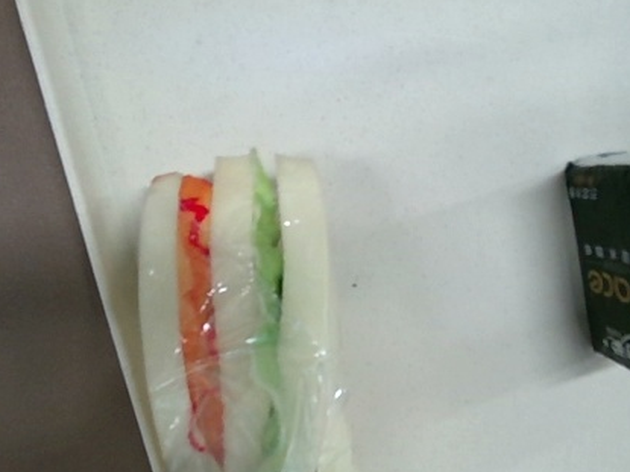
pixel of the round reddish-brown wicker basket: Not in this picture
pixel x=466, y=407 / the sandwich at x=237, y=348 distance (m): 0.126
depth reading for pixel x=568, y=342 (m): 0.228
